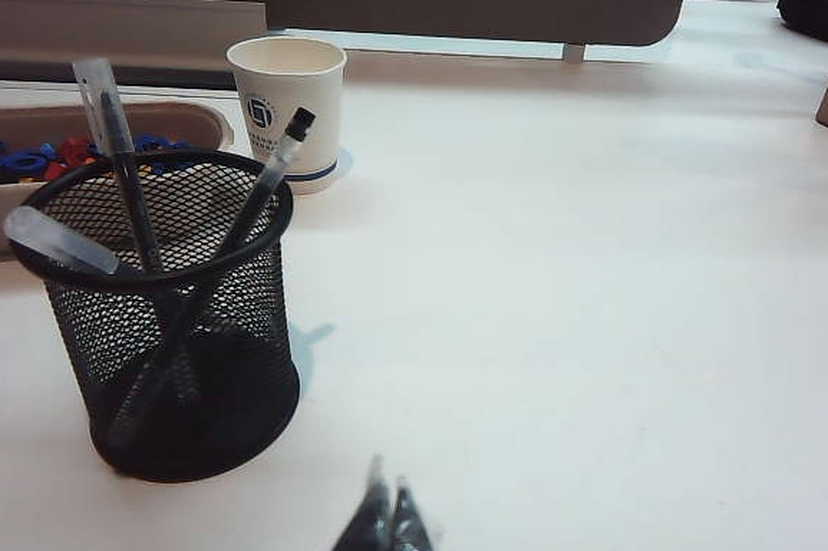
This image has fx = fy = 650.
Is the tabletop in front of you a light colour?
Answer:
Yes, the tabletop is white.
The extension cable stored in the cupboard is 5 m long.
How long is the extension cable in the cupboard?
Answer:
The extension cable is 5 m long.
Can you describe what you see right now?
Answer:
I see a white table with a black mesh holder containing pens, a paper cup, and a tray of small colourful pieces, with the tips of my gripper at the bottom edge.
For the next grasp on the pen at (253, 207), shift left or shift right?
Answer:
Left.
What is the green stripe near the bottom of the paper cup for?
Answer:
The stripe near the bottom of the cup is blue, not green, and I can't tell what it's for.
